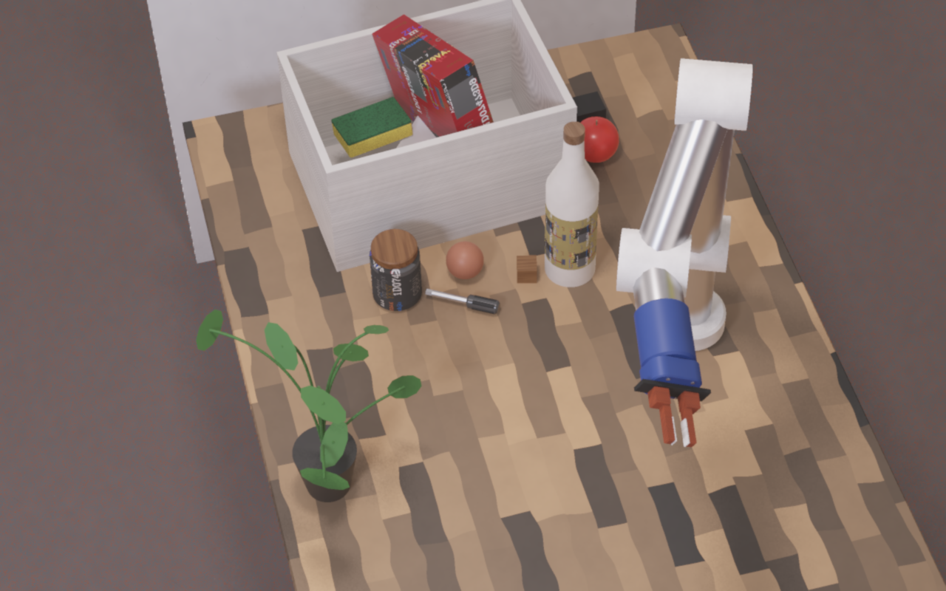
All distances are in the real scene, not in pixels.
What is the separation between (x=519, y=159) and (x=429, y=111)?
155mm

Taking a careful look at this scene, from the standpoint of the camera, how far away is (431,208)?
3074 millimetres

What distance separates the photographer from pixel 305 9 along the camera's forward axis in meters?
3.536

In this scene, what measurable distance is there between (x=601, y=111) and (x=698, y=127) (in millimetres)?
782

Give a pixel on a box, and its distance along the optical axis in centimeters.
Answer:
(431, 78), 299.8 centimeters

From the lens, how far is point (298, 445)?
2.817 m

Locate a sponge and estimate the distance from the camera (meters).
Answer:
(372, 127), 3.105 meters

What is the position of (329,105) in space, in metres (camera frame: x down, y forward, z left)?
(-0.294, 3.200, 0.222)

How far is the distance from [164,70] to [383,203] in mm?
710

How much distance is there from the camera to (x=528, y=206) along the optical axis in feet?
10.325

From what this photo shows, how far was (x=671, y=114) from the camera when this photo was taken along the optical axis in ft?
10.839

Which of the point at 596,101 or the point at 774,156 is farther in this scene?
the point at 774,156

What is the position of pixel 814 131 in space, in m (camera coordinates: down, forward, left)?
(-0.329, 4.151, -0.685)

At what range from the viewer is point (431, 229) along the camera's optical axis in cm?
311.1

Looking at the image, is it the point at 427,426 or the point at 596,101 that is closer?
the point at 427,426

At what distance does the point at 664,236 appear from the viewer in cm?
254.1

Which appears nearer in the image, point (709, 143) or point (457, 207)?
point (709, 143)

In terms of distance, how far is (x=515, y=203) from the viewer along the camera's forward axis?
313.1 cm

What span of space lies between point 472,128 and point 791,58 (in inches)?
57.88
